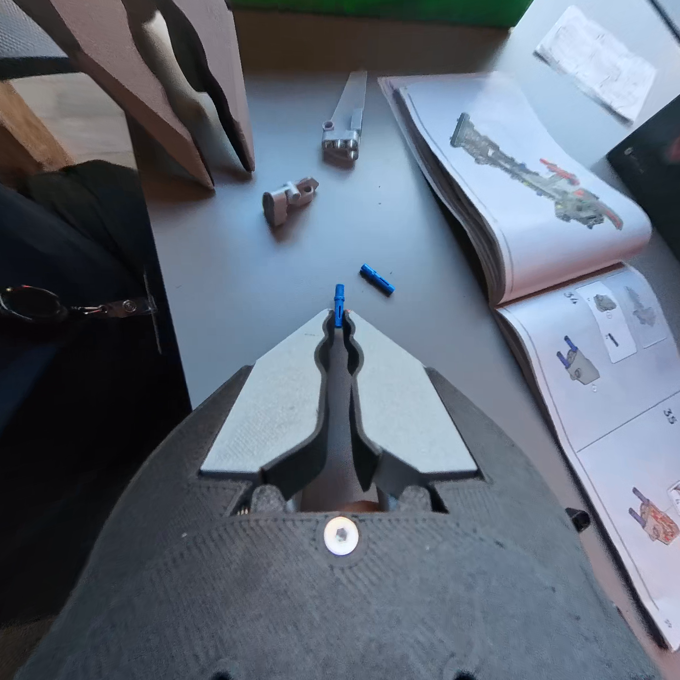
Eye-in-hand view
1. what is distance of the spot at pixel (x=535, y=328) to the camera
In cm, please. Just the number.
17.3
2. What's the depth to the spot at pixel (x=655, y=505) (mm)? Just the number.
167
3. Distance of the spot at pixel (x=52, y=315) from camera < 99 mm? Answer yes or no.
No.
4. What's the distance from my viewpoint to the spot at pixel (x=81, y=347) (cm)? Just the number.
20.8
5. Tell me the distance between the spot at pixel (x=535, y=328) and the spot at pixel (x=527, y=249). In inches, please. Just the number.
1.9
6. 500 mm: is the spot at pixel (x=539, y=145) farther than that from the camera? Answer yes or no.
No.
